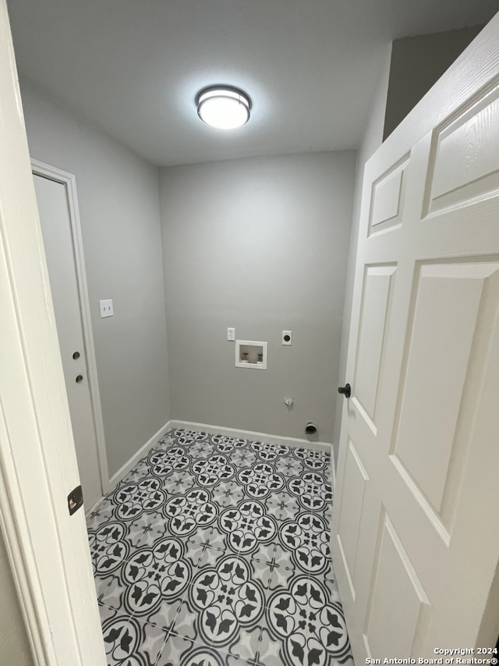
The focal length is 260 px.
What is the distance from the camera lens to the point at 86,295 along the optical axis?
1569 millimetres

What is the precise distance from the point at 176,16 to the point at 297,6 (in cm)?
41

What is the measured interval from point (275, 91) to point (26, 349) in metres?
1.52

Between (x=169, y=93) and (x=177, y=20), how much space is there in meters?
0.38

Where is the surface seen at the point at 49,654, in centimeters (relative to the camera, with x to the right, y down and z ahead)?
(-40, 64, 51)

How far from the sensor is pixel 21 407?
17.5 inches

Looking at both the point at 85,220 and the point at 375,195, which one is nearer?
the point at 375,195

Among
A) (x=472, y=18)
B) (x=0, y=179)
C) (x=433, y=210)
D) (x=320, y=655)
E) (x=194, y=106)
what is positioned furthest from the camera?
(x=194, y=106)

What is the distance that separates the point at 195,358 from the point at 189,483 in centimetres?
101

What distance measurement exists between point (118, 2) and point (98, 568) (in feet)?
7.87

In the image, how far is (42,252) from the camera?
0.48 m

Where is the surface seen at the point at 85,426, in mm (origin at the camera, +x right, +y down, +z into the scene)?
(-1047, 597, 1634)

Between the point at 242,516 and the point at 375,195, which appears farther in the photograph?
the point at 242,516

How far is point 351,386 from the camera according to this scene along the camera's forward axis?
3.86ft

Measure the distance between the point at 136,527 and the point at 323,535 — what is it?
45.2 inches

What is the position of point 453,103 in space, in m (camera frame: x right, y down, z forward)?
(0.46, -0.51, 0.57)

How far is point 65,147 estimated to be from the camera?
4.59ft

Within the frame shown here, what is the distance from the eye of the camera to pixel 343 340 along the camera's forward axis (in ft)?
6.49

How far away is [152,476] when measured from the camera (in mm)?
1989

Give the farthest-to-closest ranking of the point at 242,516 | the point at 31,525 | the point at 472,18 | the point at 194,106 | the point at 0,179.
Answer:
the point at 242,516 > the point at 194,106 > the point at 472,18 > the point at 31,525 > the point at 0,179

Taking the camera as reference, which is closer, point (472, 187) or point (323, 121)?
point (472, 187)

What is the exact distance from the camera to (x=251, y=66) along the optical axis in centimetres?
109

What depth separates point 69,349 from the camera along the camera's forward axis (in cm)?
150
